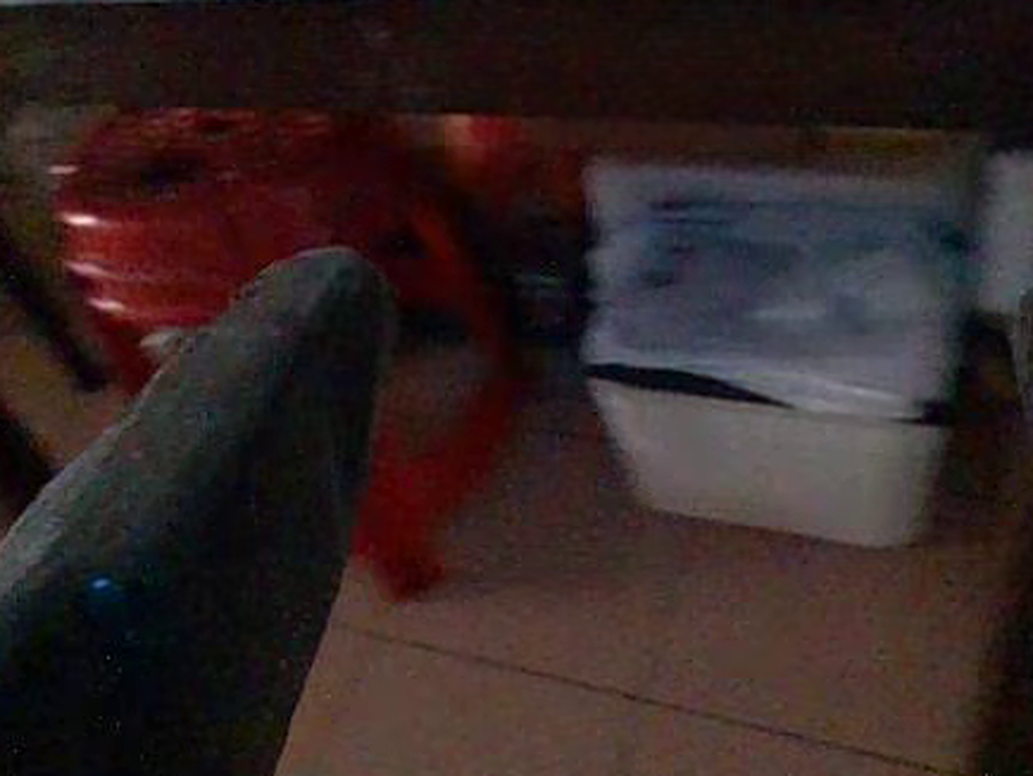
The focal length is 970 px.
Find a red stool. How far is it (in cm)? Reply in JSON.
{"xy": [246, 198], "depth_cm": 76.3}
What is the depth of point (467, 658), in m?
0.91
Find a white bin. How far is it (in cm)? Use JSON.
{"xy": [769, 467], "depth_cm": 87.6}
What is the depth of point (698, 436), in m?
0.88
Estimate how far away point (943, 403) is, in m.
0.76
